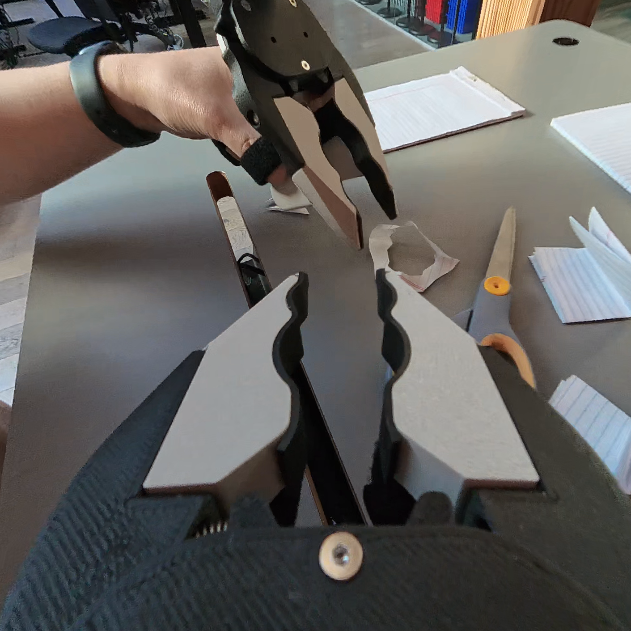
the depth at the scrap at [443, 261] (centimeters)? 27.1 centimeters
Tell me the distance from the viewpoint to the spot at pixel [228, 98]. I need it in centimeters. 23.8 centimeters
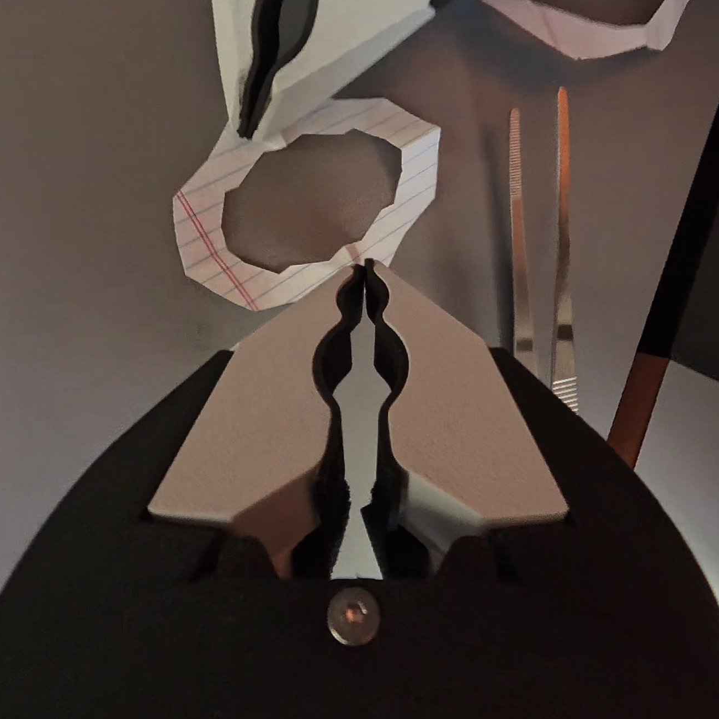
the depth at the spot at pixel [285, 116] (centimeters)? 12.3 centimeters
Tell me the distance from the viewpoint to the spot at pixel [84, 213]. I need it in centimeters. 12.7 centimeters
